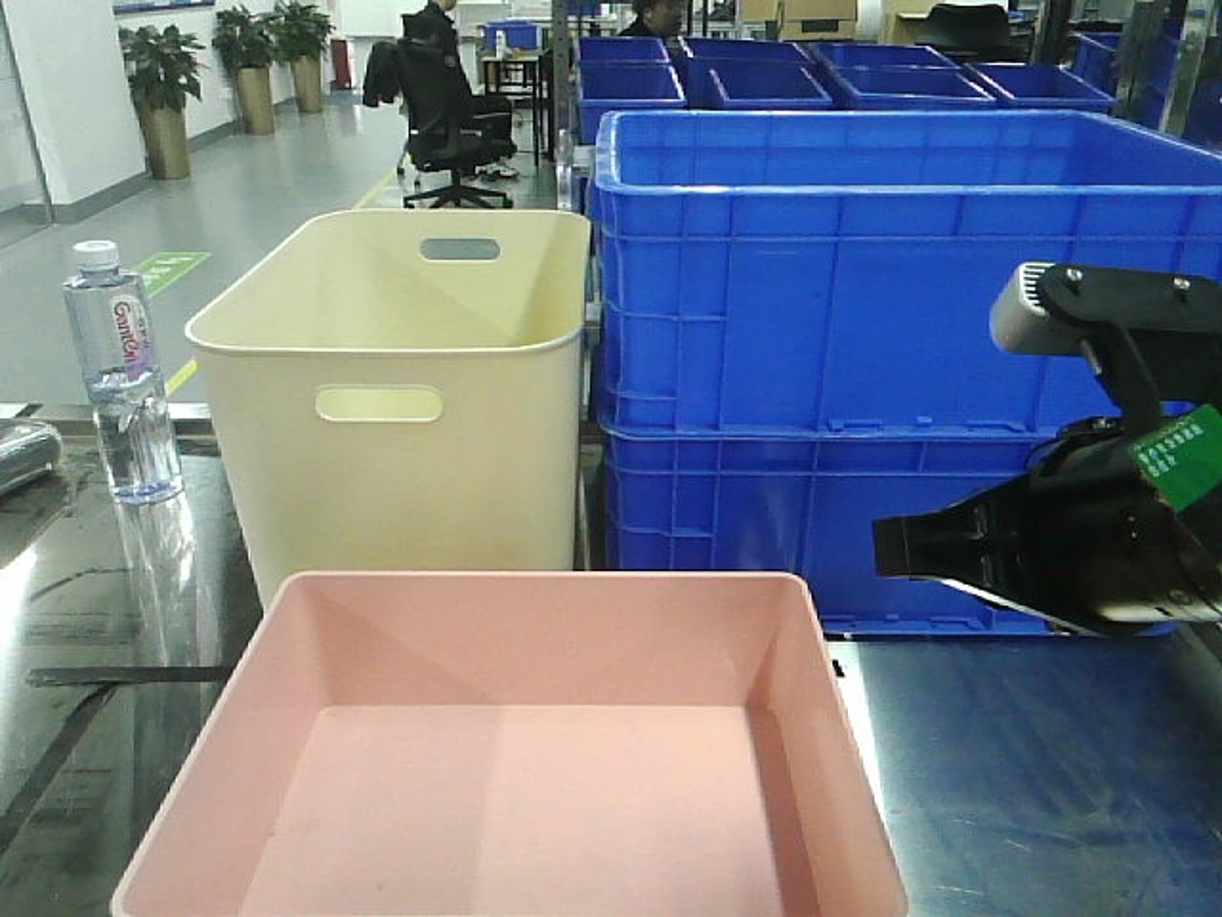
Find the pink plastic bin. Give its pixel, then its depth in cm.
(550, 744), 58.9 cm
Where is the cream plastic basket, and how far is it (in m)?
(382, 396), 0.947 m
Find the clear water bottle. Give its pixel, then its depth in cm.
(113, 312), 79.0 cm
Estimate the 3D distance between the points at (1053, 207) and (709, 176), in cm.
34.7
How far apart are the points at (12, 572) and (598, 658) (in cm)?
51.1
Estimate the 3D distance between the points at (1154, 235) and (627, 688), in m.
0.42
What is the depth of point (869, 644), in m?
0.68
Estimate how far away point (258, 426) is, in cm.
59.1
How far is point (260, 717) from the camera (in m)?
0.52
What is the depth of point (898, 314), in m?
0.59
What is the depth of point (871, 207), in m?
0.56
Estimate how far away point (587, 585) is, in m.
0.58
